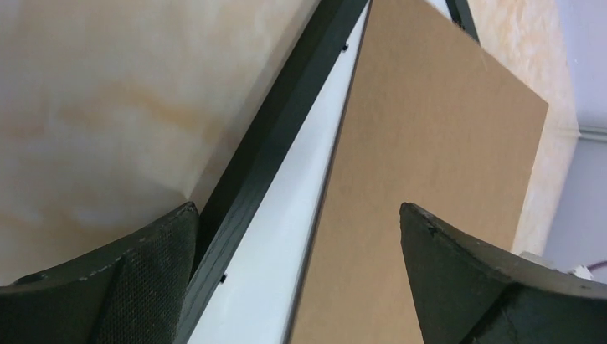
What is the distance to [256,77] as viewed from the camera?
6.23 inches

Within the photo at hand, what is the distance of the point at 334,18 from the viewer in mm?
169

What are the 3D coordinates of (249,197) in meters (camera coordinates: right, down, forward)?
(-0.024, 0.011, 0.158)

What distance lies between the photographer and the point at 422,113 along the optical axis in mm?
242

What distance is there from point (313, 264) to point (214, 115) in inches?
4.29

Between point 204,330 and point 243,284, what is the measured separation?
1.05 inches

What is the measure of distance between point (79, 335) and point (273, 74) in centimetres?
12.6

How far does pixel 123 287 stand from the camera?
86 millimetres

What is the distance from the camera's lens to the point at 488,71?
11.29 inches

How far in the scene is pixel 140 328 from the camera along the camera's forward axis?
95mm

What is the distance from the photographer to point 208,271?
0.501 ft

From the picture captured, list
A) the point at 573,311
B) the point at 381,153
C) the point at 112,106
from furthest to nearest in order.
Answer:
the point at 381,153, the point at 112,106, the point at 573,311

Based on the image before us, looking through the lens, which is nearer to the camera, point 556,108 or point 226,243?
point 226,243

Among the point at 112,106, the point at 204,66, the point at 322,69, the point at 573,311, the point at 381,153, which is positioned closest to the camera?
the point at 573,311

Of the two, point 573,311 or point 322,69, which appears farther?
point 322,69

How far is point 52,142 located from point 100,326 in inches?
2.51

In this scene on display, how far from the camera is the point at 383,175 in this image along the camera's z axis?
0.233m

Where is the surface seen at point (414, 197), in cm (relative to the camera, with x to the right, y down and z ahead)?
(7.9, 1.8, 25.9)

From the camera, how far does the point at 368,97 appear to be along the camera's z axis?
20.7cm

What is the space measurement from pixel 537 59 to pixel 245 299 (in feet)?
1.566

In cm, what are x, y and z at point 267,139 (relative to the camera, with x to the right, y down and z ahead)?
(-1.6, -1.4, 15.7)

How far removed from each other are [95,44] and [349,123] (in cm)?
13.0
